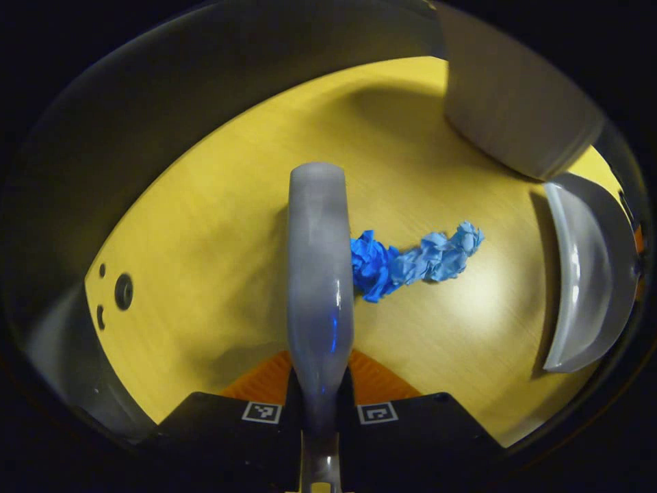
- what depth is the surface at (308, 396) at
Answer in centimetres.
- 8.8 centimetres
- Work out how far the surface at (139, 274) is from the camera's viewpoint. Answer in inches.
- 7.5 inches
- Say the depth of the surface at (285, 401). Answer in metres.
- 0.073 metres
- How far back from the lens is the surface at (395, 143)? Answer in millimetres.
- 200 millimetres
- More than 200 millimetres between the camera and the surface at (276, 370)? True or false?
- false
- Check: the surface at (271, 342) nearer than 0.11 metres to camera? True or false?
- false
